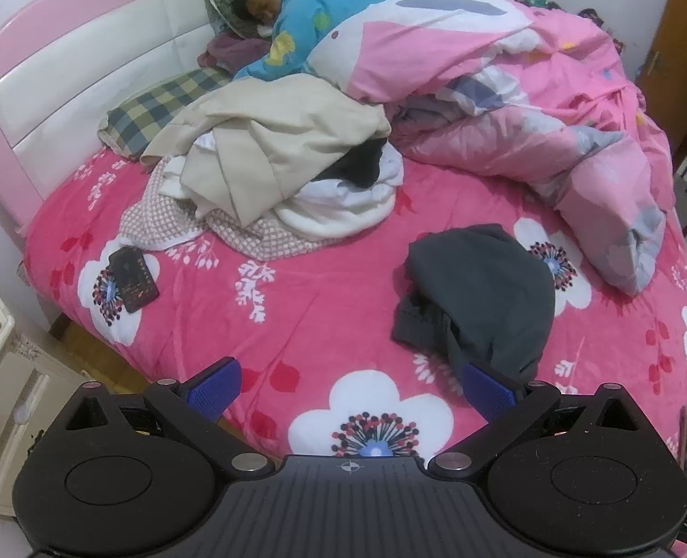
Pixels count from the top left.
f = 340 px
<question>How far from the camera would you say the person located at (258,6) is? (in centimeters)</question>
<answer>83.8</answer>
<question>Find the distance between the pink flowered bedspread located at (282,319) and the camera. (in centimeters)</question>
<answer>56.4</answer>
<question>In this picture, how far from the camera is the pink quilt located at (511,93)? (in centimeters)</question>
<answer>64.9</answer>
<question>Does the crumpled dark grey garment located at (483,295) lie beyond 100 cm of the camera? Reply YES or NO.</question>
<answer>NO</answer>
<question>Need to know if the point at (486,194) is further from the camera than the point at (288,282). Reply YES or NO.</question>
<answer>YES</answer>
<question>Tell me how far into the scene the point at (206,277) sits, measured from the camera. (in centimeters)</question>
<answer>59.5</answer>
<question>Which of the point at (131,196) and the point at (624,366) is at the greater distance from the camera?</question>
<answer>point at (131,196)</answer>
